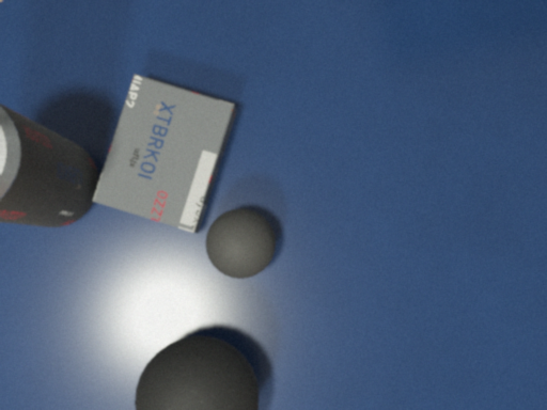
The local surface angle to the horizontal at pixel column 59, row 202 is 90°.
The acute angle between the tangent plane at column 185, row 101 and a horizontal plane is 0°.
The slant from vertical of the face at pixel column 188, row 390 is 69°.
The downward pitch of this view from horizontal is 86°.
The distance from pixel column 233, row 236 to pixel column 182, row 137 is 6.6cm.
